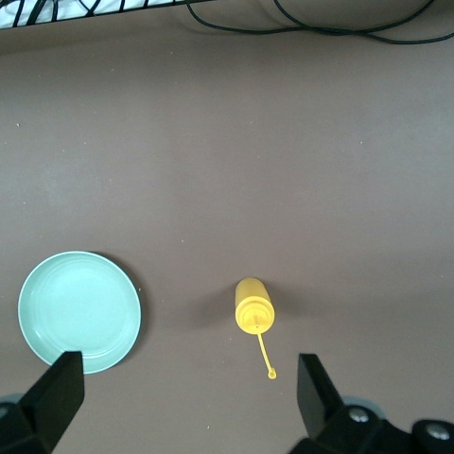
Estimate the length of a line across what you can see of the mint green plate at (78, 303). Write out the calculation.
True size ≈ 19.6 cm
Edges: (19, 296), (139, 325)
Apparent size = √((139 - 19)² + (325 - 296)²) = 123 px
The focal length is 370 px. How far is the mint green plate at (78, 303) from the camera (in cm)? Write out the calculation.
Distance = focal length × true size / apparent size = 370 × 19.6 / 123 = 59.0 cm
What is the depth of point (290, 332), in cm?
58.6
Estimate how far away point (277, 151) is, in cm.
57.0
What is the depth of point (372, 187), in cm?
56.6
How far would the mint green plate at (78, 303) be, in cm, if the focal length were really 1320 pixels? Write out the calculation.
Distance = focal length × true size / apparent size = 1320 × 19.6 / 123 = 210.3 cm
